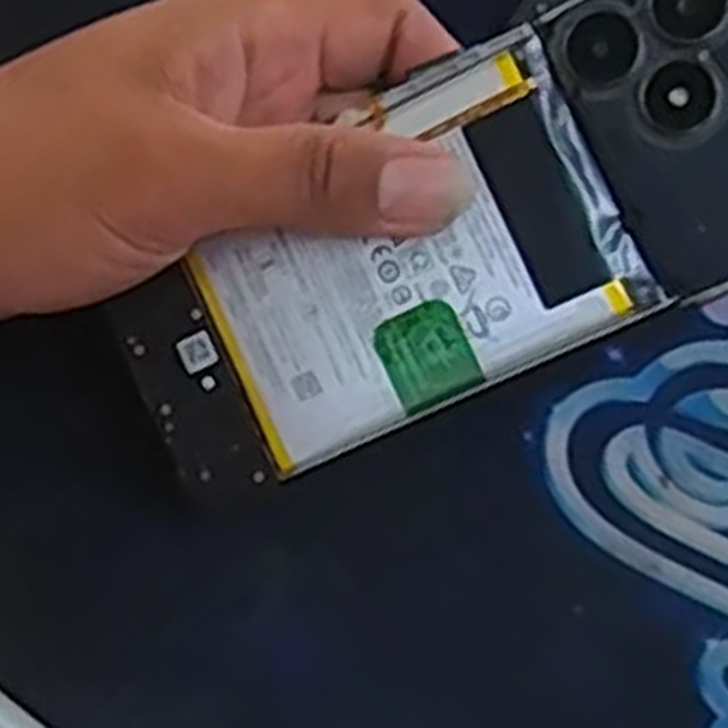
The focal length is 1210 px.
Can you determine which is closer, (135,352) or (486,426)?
(135,352)

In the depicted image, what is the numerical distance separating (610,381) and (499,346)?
7.0 centimetres

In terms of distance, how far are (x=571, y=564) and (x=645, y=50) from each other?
0.440 ft

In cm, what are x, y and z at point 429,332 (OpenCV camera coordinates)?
(1.5, -0.7, 27.4)

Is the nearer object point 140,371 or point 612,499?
point 140,371

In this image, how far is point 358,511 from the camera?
32.1 centimetres

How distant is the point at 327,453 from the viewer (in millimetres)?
282

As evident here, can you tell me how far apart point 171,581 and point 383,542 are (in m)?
0.057

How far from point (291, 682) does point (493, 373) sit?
0.104 meters

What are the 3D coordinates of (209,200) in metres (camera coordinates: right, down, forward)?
(-0.032, -0.034, 0.250)

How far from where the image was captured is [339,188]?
25.6cm

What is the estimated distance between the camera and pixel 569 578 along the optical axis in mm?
321

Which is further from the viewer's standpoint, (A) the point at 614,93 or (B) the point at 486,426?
(B) the point at 486,426

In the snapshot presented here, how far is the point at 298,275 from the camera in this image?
0.914 feet

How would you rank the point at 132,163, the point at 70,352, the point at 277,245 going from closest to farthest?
the point at 132,163 → the point at 277,245 → the point at 70,352

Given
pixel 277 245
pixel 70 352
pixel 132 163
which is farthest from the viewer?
pixel 70 352

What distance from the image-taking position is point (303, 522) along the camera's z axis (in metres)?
0.320

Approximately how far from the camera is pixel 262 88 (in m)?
0.272

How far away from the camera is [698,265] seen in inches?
10.39

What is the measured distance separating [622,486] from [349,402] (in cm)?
8.9

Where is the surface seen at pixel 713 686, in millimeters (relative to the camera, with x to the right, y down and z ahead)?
(90, 83, 316)

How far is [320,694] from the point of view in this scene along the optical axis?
1.037 feet
